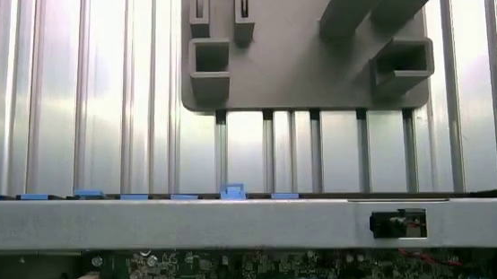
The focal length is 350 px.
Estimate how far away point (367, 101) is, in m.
0.296
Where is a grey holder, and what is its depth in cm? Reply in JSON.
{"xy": [403, 65], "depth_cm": 27.8}
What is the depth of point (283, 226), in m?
0.120
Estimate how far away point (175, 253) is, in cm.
26.7
